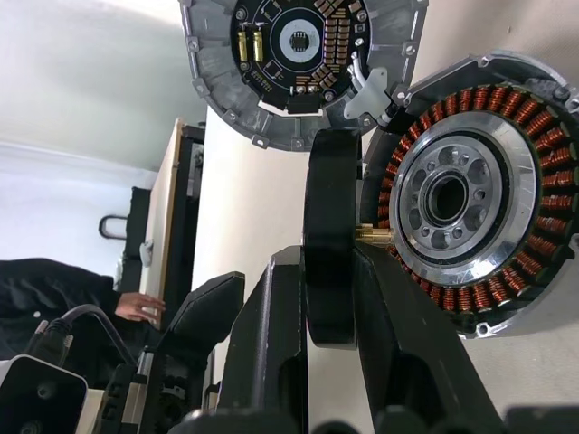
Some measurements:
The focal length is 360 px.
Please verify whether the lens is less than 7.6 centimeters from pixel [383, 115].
No

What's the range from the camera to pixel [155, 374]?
18.0 centimeters

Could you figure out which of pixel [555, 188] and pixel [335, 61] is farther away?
Pixel [335, 61]

